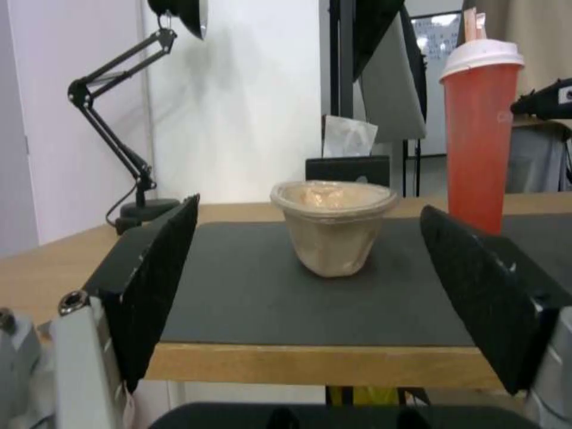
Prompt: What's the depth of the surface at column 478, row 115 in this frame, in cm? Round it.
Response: 34 cm.

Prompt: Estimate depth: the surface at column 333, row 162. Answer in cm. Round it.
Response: 69 cm.

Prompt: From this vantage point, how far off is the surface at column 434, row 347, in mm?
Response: 213 mm.

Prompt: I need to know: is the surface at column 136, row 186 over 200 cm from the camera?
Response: Nope.

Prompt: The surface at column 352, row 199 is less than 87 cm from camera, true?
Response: Yep.

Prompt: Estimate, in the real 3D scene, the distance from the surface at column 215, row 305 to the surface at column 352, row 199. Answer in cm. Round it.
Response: 24 cm.

